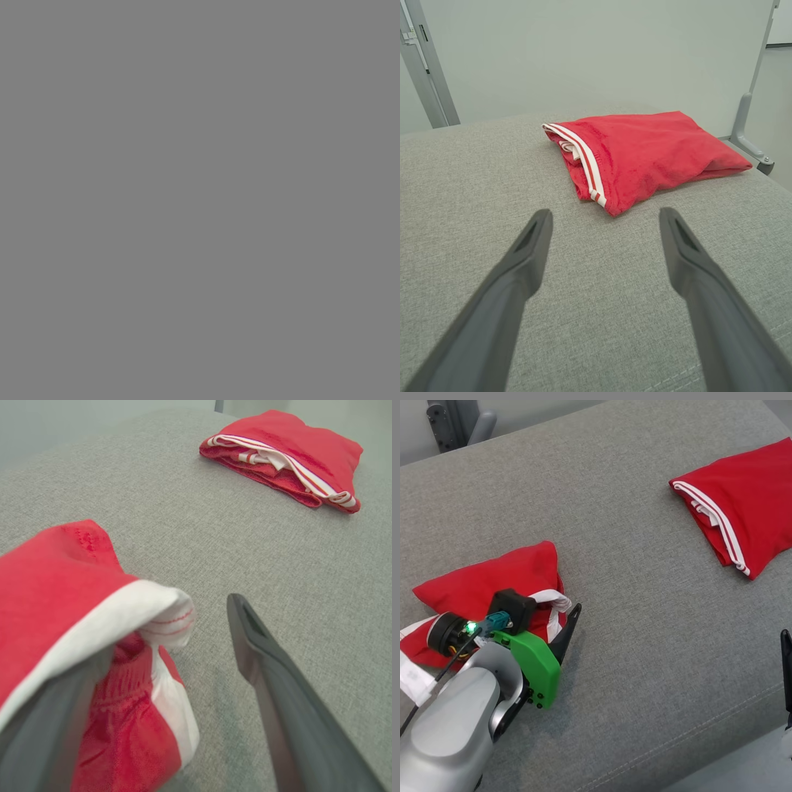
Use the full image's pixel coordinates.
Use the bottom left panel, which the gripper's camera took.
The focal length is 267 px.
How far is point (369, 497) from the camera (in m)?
0.284
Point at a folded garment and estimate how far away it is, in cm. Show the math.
Position in the image: (296, 449)
Edge pixels: (228, 425), (352, 484)
Span in the image = √((352 − 228)² + (484 − 425)²) = 137 px
Actual span ≈ 13.8 cm
Distance = focal length × actual span ÷ span in the image = 267 × 13.8 ÷ 137 = 26.9 cm
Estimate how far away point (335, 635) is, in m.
0.177
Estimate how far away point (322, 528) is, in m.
0.239
